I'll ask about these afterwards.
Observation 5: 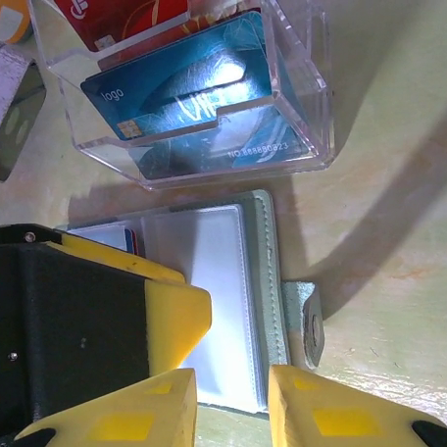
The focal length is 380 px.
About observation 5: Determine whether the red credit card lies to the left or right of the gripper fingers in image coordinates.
left

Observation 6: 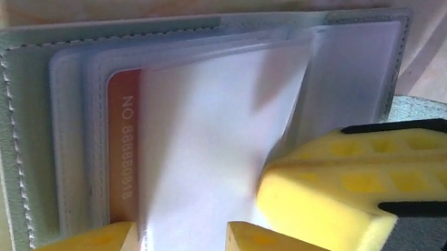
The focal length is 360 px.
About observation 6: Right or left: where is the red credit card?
left

